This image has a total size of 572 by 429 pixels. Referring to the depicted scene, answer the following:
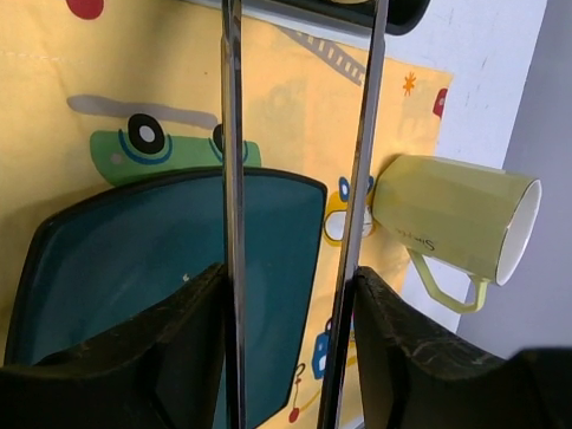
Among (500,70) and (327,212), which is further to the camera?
(500,70)

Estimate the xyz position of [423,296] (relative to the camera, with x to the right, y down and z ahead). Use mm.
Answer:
(166, 98, 549)

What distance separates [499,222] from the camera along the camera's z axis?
0.988ft

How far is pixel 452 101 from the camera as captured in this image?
437mm

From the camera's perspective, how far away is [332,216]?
336mm

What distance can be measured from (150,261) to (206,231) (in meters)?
0.031

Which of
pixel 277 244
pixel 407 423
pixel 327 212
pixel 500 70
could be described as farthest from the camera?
pixel 500 70

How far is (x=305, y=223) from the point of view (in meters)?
0.283

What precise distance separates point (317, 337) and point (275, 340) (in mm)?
84

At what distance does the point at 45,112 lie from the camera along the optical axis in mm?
173

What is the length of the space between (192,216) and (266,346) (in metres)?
0.120

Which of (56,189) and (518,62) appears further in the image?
(518,62)

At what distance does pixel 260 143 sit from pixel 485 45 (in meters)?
0.317

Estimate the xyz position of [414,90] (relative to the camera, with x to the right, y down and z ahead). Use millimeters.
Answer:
(105, -101, 375)

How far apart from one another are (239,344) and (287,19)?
0.183 m

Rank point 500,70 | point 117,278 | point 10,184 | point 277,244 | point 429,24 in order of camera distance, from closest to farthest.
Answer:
point 10,184 < point 117,278 < point 277,244 < point 429,24 < point 500,70

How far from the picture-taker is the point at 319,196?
0.283 m

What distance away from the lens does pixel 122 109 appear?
0.195 m

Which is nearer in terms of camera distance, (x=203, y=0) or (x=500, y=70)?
(x=203, y=0)

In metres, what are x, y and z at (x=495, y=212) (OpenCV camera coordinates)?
(0.141, -0.002, 0.304)

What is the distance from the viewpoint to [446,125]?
17.47 inches

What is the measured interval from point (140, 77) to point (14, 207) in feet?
0.232

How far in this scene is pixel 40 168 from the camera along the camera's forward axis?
178mm
